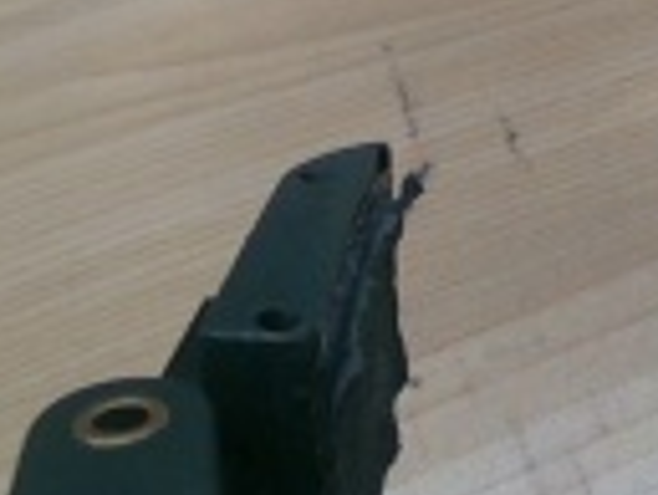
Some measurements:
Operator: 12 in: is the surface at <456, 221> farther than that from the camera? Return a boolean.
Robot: False
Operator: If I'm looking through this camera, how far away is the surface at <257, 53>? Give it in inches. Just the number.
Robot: 11.1
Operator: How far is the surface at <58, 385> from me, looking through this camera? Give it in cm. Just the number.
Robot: 25.3
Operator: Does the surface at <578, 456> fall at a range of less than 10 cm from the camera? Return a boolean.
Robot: False
